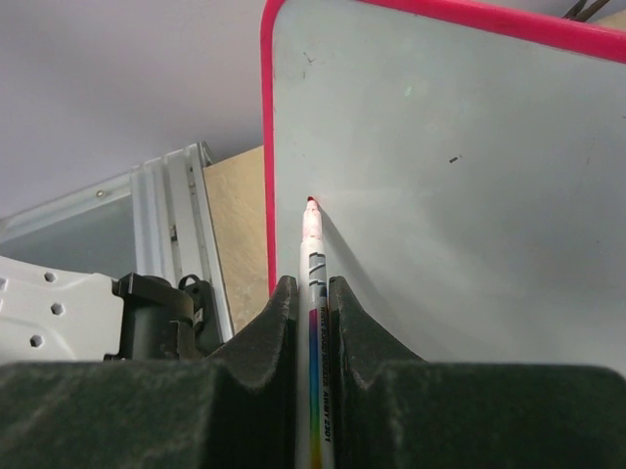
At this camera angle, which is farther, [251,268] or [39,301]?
[251,268]

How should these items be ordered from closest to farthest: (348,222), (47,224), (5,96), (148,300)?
(348,222)
(148,300)
(5,96)
(47,224)

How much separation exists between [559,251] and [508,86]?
2.00 inches

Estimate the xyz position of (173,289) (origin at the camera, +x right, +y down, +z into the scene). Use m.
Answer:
(-0.093, 0.037, 0.284)

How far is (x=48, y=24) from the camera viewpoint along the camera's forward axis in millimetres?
381

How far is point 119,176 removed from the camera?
53.8 cm

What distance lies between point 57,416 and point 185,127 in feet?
1.679

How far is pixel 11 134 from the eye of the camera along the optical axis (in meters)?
0.457

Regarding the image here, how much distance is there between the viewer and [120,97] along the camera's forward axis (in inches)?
18.00

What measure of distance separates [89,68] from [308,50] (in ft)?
1.169

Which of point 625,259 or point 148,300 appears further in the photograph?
point 148,300

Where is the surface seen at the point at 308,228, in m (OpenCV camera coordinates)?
(-0.002, -0.003, 0.173)

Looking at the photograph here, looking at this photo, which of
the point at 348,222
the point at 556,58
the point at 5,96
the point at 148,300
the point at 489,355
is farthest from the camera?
the point at 5,96

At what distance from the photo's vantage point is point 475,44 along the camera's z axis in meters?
0.117

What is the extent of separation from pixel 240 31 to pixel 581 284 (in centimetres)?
40.9

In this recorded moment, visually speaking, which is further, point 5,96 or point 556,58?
point 5,96

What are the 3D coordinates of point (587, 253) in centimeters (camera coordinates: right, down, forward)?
(7.9, 0.5, 11.9)

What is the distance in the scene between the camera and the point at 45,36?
0.388m

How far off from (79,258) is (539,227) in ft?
1.635

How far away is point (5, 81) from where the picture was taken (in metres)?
0.411

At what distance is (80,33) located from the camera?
0.394 meters

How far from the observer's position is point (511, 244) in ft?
0.442

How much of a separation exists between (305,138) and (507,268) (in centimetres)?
9.5
